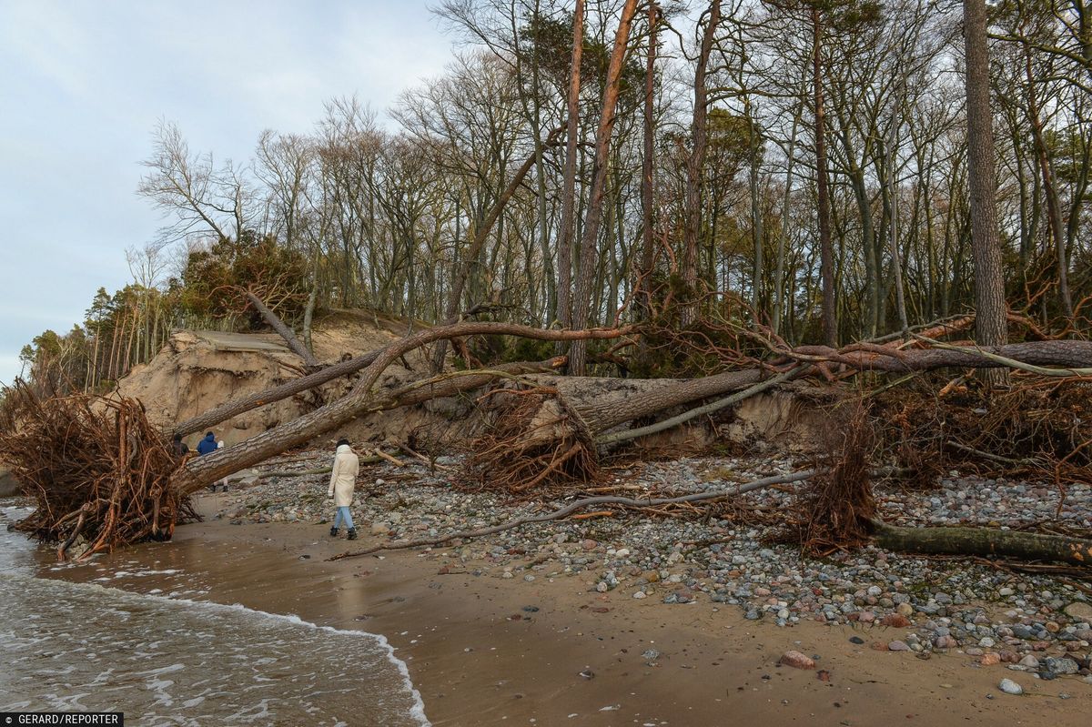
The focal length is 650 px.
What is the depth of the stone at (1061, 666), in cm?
366.0
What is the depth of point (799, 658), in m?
3.992
